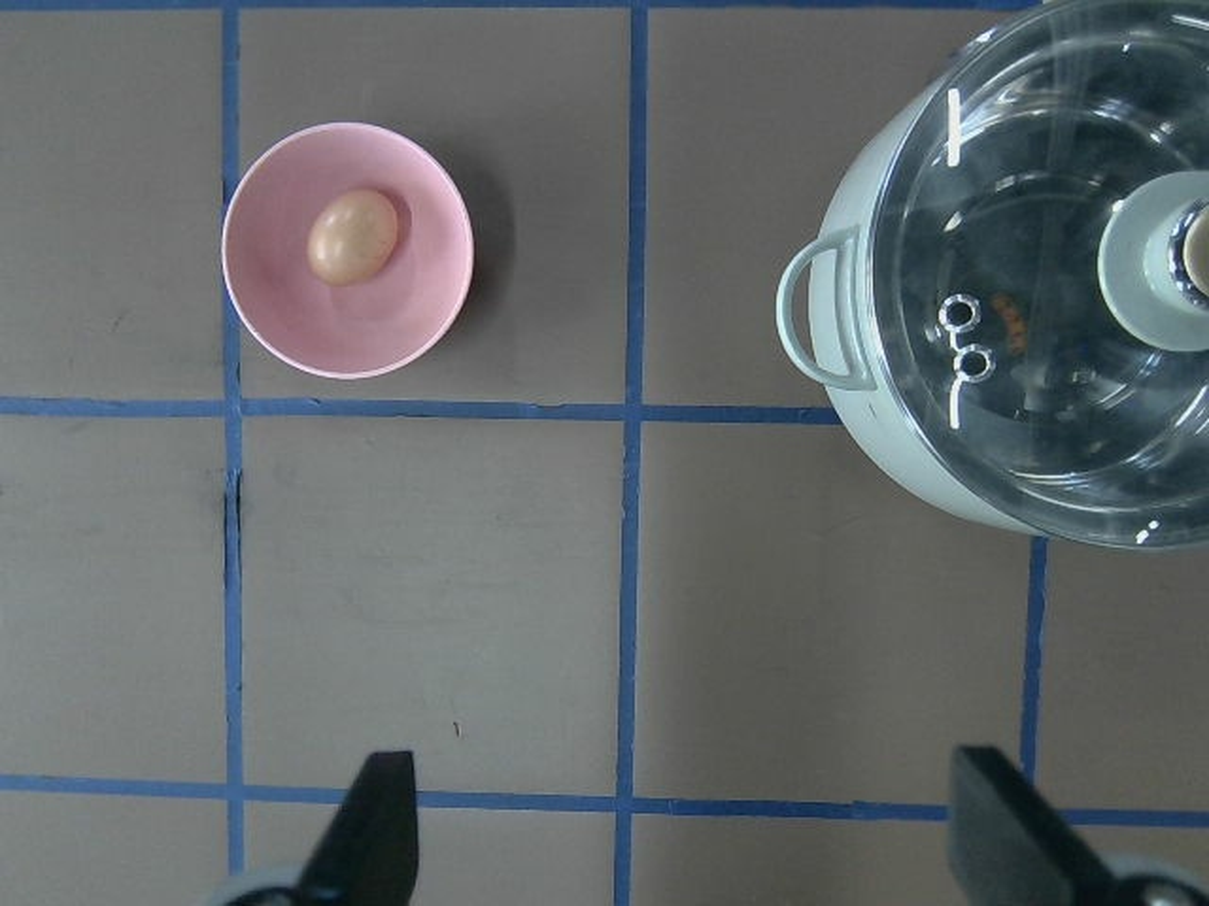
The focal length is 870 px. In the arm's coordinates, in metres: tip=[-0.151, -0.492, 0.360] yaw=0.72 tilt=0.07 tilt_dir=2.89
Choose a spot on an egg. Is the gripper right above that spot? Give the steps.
Egg: at (354, 234)
Going straight down, the gripper lands at: (656, 525)
Error right in the image ≈ -0.170 m
Error up in the image ≈ 0.169 m
Image right, in the arm's axes = (cos(yaw), sin(yaw)) = (cos(0.72), sin(0.72)) = (0.752, 0.659)
Image up, in the arm's axes = (-sin(yaw), cos(yaw)) = (-0.659, 0.752)
Move = error right × image right + error up × image up = -0.170 × (0.752, 0.659) + 0.169 × (-0.659, 0.752) = (-0.239, 0.015) m
New position = tip + move = (-0.151, -0.492) + (-0.239, 0.015) = (-0.390, -0.477) m
Distance to move = √((-0.239)² + 0.015²) = 0.239 m
Lined up (within 0.02 m)? 0.239 ≥ 0.02, so no
